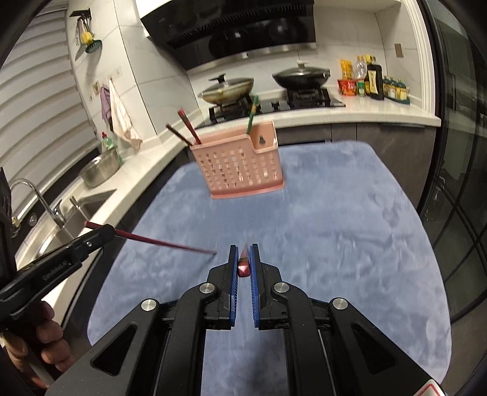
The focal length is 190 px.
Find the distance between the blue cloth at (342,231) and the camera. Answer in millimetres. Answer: 301
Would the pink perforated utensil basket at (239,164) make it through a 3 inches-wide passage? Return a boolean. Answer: false
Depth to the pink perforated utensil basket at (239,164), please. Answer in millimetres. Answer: 401
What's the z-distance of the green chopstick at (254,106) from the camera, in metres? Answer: 0.366
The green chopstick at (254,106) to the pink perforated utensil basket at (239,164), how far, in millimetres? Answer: 133
